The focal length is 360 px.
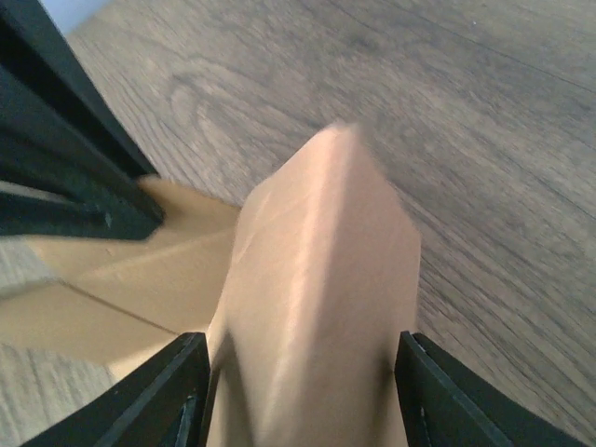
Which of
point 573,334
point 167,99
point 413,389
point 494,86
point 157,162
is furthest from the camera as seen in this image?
point 167,99

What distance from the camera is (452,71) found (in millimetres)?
284

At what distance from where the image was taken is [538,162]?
0.237 metres

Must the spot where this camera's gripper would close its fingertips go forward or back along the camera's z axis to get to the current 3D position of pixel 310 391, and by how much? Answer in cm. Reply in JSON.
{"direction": "back", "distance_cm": 1.8}

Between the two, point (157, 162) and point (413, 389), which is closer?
point (413, 389)

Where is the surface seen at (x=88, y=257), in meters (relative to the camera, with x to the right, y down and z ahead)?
(-0.085, 0.014, 0.147)

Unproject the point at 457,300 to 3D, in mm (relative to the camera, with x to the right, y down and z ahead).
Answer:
(97, 46, 218)

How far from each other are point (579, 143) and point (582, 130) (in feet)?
0.035

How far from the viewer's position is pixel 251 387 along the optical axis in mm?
84

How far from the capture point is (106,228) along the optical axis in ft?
0.382

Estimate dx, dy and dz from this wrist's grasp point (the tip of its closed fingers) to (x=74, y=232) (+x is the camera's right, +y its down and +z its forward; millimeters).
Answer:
(-71, -32, 19)

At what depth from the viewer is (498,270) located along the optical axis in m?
0.218

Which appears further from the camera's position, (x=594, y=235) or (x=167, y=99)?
(x=167, y=99)

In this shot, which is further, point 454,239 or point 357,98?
point 357,98

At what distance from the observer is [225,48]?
0.367 meters

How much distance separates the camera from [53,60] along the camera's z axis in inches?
3.76

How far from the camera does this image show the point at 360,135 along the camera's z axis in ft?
0.928

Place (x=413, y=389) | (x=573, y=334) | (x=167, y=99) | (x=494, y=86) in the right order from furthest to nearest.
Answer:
(x=167, y=99)
(x=494, y=86)
(x=573, y=334)
(x=413, y=389)

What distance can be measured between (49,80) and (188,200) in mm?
53

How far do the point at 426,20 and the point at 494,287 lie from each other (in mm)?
234

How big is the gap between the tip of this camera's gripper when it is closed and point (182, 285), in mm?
93

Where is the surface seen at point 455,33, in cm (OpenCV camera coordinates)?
(13.2, -15.7, 29.8)

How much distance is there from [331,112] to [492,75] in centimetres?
12.4

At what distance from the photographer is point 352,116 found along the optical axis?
29.2 centimetres

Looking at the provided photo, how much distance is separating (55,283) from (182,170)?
0.177 m

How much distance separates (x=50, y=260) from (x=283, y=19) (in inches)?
12.60

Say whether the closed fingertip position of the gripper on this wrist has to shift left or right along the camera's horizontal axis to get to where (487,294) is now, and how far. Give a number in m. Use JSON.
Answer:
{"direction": "right", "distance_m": 0.112}
